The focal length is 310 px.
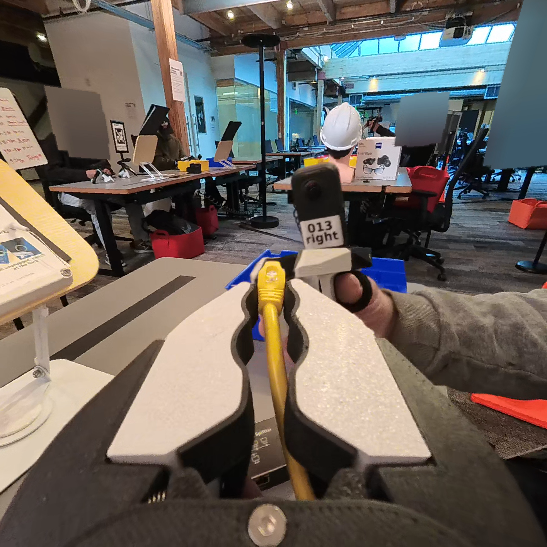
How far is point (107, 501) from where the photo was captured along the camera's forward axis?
5.1 centimetres

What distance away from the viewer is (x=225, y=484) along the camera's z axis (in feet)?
0.94

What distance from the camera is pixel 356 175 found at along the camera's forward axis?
2030 mm

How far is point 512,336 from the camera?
0.32 metres

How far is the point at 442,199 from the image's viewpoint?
2.67 meters

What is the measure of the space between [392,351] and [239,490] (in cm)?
28.1

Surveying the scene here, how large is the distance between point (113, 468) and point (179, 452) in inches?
0.50

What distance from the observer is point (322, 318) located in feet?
0.33

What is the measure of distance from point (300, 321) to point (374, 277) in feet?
1.90

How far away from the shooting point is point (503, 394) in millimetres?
346

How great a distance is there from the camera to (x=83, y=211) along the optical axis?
2.86 m

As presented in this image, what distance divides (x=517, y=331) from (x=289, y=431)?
35.2 centimetres

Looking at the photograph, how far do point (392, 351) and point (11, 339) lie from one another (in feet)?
2.33

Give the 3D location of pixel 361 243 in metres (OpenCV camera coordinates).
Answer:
(0.825, -0.255, 2.996)

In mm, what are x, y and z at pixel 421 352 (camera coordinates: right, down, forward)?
(152, 83, 313)

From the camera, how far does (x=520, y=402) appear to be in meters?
1.24

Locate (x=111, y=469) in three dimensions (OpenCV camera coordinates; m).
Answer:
(-0.032, 0.038, 0.056)

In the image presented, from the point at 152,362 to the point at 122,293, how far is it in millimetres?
732
